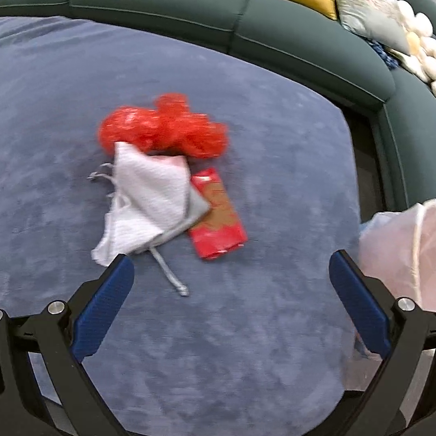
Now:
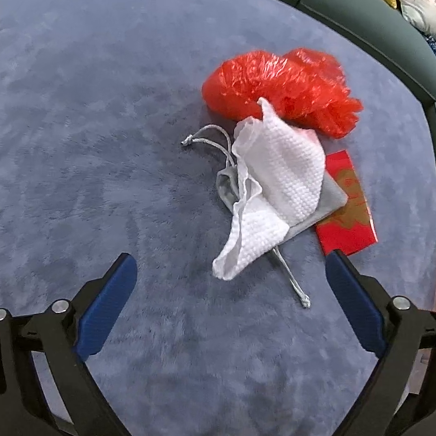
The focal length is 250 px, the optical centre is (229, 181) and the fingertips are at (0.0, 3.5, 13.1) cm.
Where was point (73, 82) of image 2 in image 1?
[23, 141]
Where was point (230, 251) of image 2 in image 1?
[103, 245]
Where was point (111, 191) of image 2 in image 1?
[46, 213]
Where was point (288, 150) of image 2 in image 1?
[143, 174]
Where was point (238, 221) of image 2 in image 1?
[110, 225]
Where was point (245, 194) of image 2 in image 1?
[116, 207]
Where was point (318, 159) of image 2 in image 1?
[177, 178]
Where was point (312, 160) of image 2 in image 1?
[169, 179]
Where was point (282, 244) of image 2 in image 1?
[160, 245]
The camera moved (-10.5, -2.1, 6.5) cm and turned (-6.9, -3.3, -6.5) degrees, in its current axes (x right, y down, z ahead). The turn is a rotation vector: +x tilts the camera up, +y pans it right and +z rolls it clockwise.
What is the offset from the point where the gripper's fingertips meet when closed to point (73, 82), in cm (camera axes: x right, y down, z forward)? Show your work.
Same point in image 1: (23, 141)
Lens distortion: too large to triangulate
Depth by eye ≈ 18.9 cm
Right of the camera ≈ -14.7 cm
Down from the camera ≈ -9.3 cm
From the fingertips = (right, down, depth) − fingertips = (-14.7, -9.3, 18.9) − (0.0, 3.5, 13.1) = (-14.7, -12.8, 5.8) cm
Would closing now pinch that exact spot? no
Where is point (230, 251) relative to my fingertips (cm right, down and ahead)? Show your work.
Same point in image 1: (103, 245)
Lens distortion: too large to triangulate
Depth by eye ≈ 14.4 cm
Right of the camera = (x − centre x) × depth / focal length = (230 − 229) × 14.4 / 250 = 0.1 cm
Down from the camera = (y − centre y) × depth / focal length = (251 − 181) × 14.4 / 250 = 4.0 cm
From the fingertips = (right, down, depth) − fingertips = (0.1, 4.0, 14.4) − (0.0, 3.5, 13.1) = (0.1, 0.5, 1.3) cm
Would closing now pinch that exact spot? maybe
